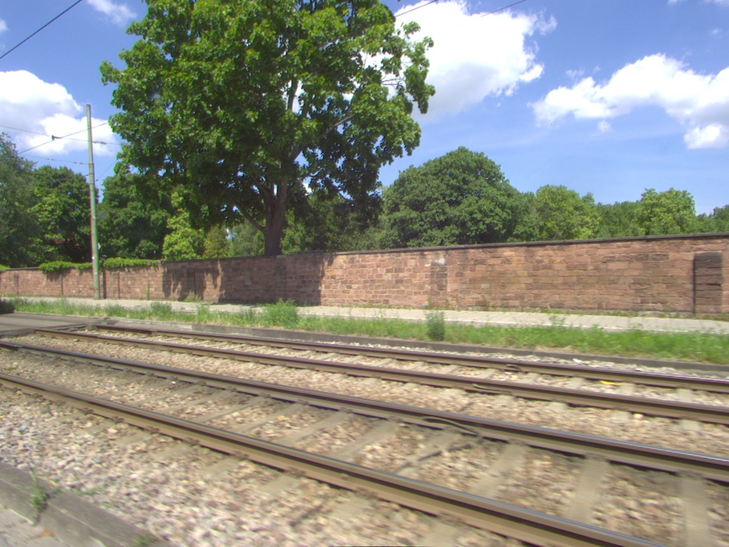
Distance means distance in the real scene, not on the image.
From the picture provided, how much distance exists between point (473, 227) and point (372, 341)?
45617mm

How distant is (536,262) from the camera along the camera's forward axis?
1326 centimetres

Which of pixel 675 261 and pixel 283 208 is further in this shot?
pixel 283 208

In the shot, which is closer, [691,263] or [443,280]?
[691,263]

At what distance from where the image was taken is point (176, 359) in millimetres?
8386

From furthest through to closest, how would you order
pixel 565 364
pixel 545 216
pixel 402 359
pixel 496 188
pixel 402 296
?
pixel 545 216 → pixel 496 188 → pixel 402 296 → pixel 402 359 → pixel 565 364

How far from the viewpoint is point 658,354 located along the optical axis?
6895mm

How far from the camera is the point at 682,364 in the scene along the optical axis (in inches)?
254

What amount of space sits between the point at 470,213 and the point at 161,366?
48.1m

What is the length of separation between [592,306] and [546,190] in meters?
62.1

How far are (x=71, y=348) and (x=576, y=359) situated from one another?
10413 mm

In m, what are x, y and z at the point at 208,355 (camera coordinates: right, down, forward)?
(-3.00, 1.52, 8.73)

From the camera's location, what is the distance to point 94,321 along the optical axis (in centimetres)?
1483

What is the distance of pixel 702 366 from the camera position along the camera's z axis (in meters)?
6.30

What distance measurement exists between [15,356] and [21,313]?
1124 cm

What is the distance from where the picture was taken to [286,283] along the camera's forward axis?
18.9 m

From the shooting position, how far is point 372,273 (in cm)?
1659

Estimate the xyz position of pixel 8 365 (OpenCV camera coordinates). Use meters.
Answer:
(-6.42, 1.60, 8.28)

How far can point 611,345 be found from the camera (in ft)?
24.2

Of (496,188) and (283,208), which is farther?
(496,188)

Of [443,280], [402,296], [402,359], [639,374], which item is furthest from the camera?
[402,296]

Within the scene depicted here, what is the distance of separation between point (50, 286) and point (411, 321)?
29.6 m

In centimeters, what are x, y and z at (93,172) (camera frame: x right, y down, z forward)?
(-1559, -554, 2640)
